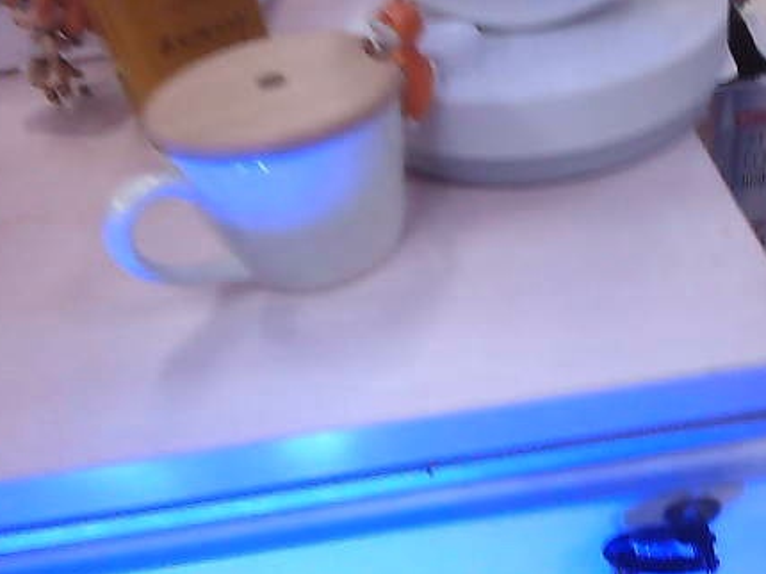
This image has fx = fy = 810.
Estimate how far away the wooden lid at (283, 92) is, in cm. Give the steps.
Real size ≈ 10.3 cm
Edges: (143, 113), (399, 76)
Apparent size = √((399 − 143)² + (113 − 76)²) = 259 px
Distance = focal length × real size / apparent size = 810 × 10.3 / 259 = 32.2 cm
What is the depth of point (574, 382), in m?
0.30
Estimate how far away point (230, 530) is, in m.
0.32
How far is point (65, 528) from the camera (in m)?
0.31
